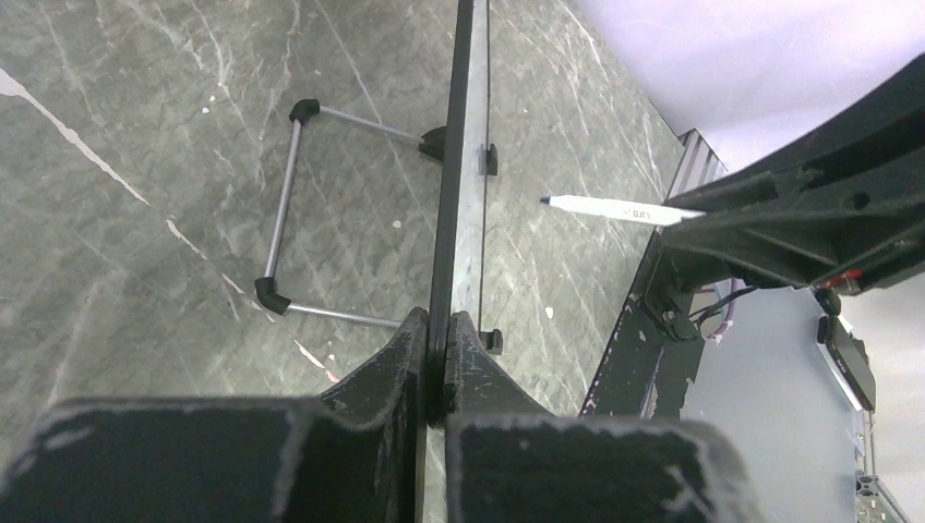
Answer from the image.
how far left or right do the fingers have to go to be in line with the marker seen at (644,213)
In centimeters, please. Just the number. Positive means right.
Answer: +9.7
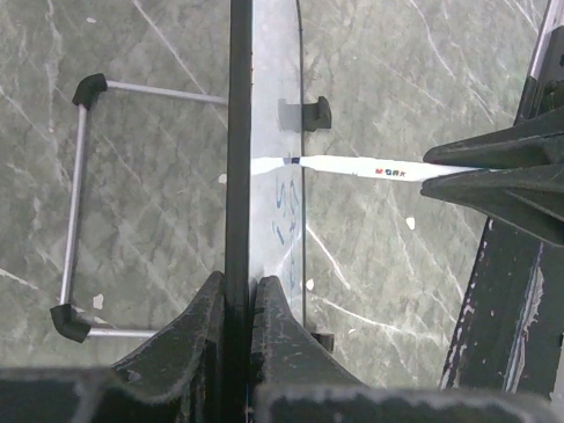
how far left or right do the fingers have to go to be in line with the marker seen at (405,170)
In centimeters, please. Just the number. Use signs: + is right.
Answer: +7.4
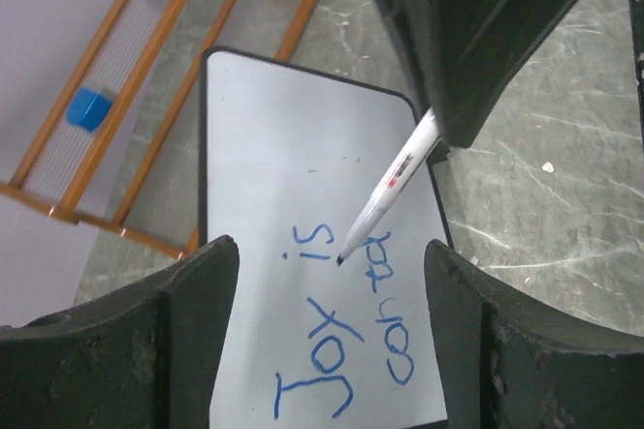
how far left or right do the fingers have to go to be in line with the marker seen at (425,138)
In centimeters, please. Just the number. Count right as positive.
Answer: +3.6
